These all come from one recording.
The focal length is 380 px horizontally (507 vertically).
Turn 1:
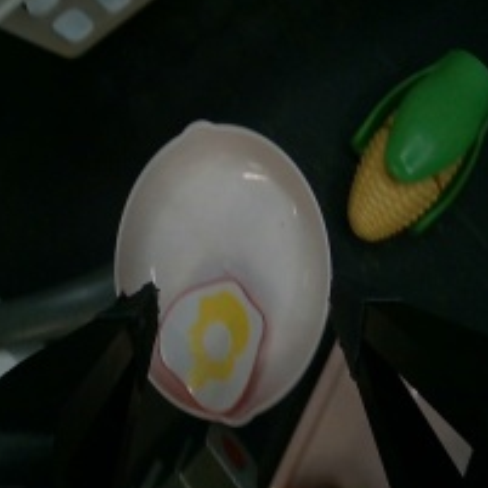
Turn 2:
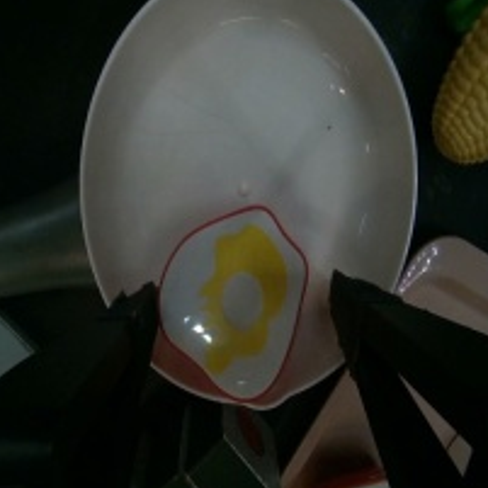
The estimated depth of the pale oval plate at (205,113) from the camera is 0.146m.
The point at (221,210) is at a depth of 0.152m.
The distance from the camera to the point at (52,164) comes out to 0.159m.
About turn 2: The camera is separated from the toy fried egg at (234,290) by 0.148m.
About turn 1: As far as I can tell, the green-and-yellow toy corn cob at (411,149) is 0.183m from the camera.
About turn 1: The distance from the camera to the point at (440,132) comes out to 0.182m.
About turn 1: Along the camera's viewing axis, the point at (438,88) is 0.187m out.
